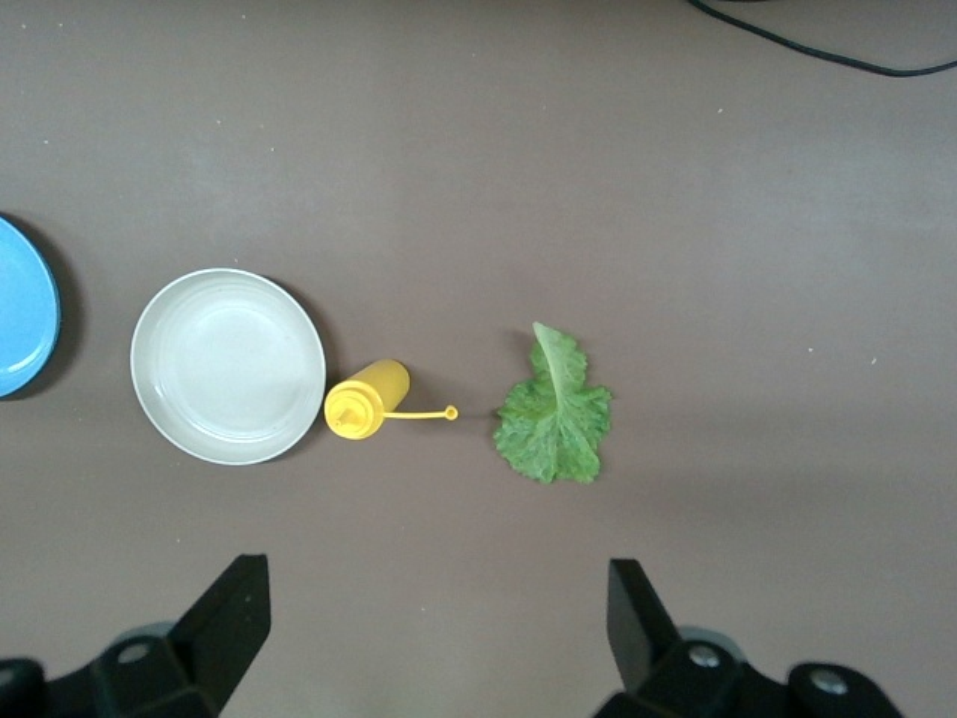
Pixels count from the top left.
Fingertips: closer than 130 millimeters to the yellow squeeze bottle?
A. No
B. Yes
A
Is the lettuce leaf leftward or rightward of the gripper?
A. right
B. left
A
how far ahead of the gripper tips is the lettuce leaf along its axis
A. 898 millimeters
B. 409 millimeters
B
